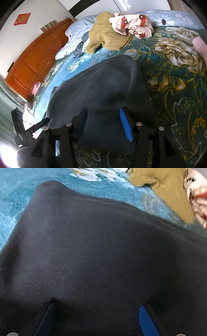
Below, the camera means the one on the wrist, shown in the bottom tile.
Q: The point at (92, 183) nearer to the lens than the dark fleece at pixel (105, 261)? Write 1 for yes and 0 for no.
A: 0
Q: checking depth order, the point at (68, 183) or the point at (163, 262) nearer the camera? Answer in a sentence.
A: It looks like the point at (163, 262) is nearer.
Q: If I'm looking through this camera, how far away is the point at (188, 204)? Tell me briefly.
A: 419 millimeters, roughly.
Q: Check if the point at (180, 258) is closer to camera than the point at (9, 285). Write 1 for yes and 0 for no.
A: 0
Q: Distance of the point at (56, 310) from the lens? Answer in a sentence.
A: That's 113 millimeters.
